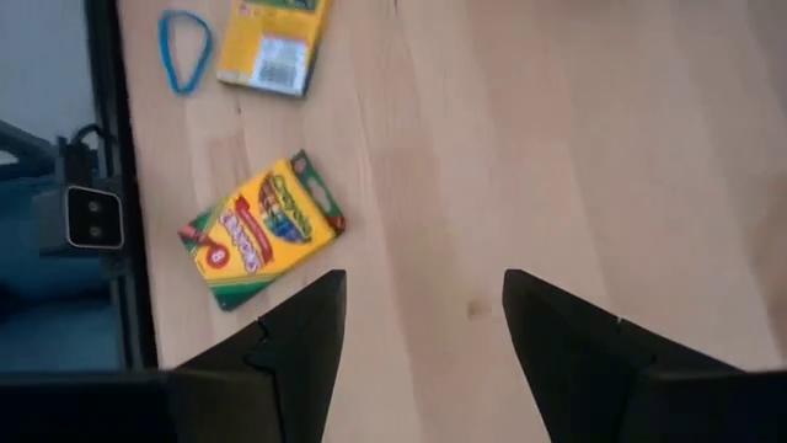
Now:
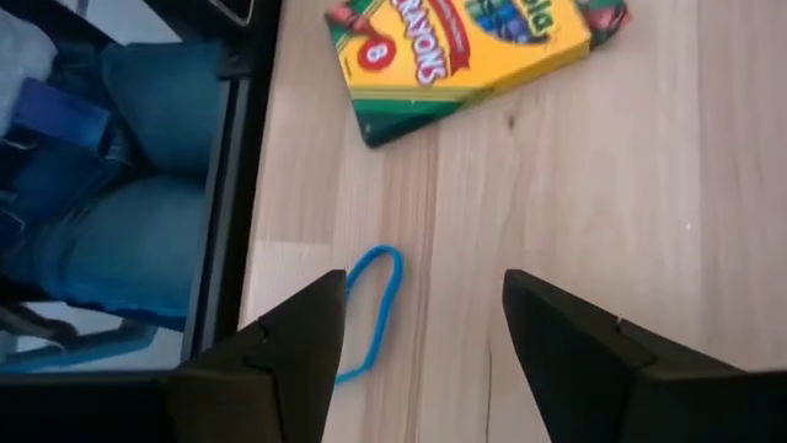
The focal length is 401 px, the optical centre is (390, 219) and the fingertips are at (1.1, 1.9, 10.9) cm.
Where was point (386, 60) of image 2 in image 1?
[225, 260]
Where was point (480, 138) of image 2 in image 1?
[289, 294]
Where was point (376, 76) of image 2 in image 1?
[221, 271]
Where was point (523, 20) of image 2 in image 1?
[296, 229]
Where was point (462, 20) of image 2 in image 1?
[264, 231]
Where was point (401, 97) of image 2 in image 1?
[239, 282]
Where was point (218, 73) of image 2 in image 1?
[105, 276]
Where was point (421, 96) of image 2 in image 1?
[250, 280]
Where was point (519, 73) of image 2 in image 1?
[301, 259]
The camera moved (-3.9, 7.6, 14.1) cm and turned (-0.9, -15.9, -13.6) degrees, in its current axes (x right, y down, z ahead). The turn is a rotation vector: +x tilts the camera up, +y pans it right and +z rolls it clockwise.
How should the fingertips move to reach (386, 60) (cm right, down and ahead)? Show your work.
In image 1: (225, 260)
Lens distortion: small
With the camera's turn undone = (225, 260) rotated by (0.9, 15.9, 13.6) degrees = (340, 227)
Parallax in y = 227 - 60 = 167 px
Pixels from centre = 227 - 219 = 8 px
Depth = (focal length * move down - pixels from centre * move ahead) / parallax = (401 * 7.6 - 8 * 14.1) / 167 = (3047.6 - 112.8) / 167 = 2934.8 / 167 = 17.6 cm
Right of the camera = (x - centre x) * depth / focal length = (386 - 390) * 17.6 / 401 = -0.2 cm
Down from the camera = (y - centre y) * depth / focal length = (60 - 219) * 17.6 / 401 = -7.0 cm
Offset = (right, down, depth) - fingertips = (-0.2, -7.0, 17.6) - (1.1, 1.9, 10.9) = (-1.3, -8.9, 6.7) cm
Between the fingers? no
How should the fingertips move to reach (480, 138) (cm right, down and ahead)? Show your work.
In image 1: (289, 294)
Lens distortion: small
With the camera's turn undone = (289, 294) rotated by (0.9, 15.9, 13.6) degrees = (388, 273)
Parallax in y = 273 - 138 = 135 px
Pixels from centre = 273 - 219 = 54 px
Depth = (focal length * move down - pixels from centre * move ahead) / parallax = (401 * 7.6 - 54 * 14.1) / 135 = (3047.6 - 761.4) / 135 = 2286.2 / 135 = 16.9 cm
Right of the camera = (x - centre x) * depth / focal length = (480 - 390) * 16.9 / 401 = 3.8 cm
Down from the camera = (y - centre y) * depth / focal length = (138 - 219) * 16.9 / 401 = -3.4 cm
Offset = (right, down, depth) - fingertips = (3.8, -3.4, 16.9) - (1.1, 1.9, 10.9) = (2.7, -5.3, 6.0) cm
Between the fingers? no
